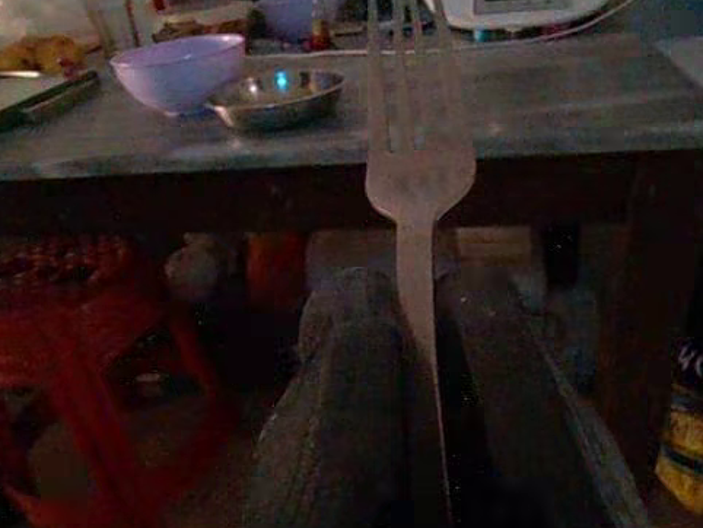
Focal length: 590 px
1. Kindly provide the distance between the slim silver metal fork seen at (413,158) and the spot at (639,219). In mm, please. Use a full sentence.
The direct distance between the slim silver metal fork seen at (413,158) and the spot at (639,219) works out to 395 mm.
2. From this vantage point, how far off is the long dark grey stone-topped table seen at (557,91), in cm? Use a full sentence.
From where the picture was taken, the long dark grey stone-topped table seen at (557,91) is about 50.9 cm away.
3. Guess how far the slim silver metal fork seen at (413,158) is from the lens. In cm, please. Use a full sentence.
The slim silver metal fork seen at (413,158) lies at roughly 11.5 cm from the camera.
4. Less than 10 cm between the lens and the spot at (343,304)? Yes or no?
Yes
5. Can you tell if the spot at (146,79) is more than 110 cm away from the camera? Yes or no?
No
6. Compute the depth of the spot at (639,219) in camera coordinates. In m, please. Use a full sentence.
The distance between the lens and the spot at (639,219) is 0.449 m.
